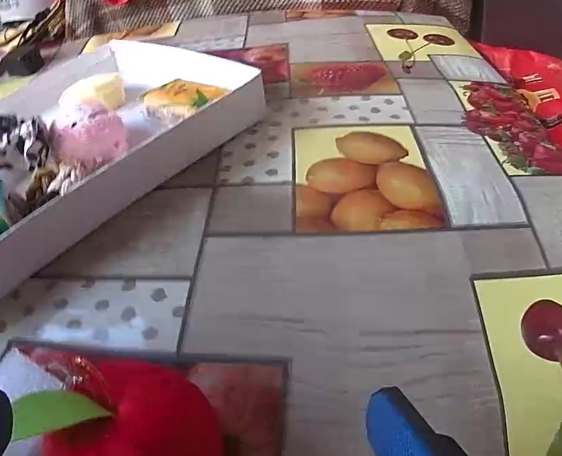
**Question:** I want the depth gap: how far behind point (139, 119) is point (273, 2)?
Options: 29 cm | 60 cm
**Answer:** 29 cm

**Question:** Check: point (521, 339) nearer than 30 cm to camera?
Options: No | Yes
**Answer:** Yes

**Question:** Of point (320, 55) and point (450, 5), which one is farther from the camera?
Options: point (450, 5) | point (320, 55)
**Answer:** point (450, 5)

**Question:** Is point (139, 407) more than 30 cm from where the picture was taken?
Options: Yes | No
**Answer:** No

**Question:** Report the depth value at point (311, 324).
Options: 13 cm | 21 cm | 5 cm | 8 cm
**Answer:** 21 cm

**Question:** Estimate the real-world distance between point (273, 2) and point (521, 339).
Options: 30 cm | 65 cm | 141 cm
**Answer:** 65 cm

